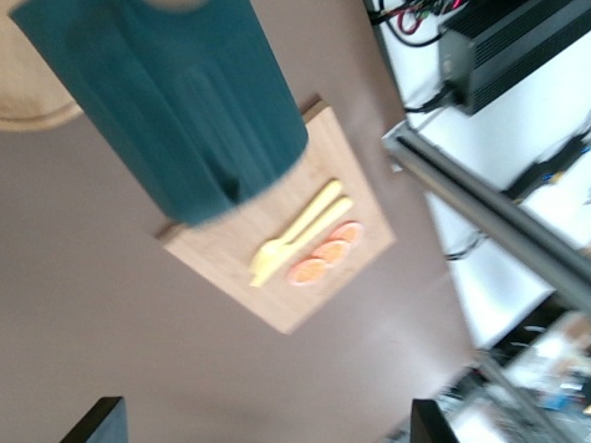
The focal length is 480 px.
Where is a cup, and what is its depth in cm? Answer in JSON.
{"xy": [166, 96], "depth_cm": 15.2}
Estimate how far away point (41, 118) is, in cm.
37.6
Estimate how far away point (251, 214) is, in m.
0.570
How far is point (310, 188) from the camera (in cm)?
59.8
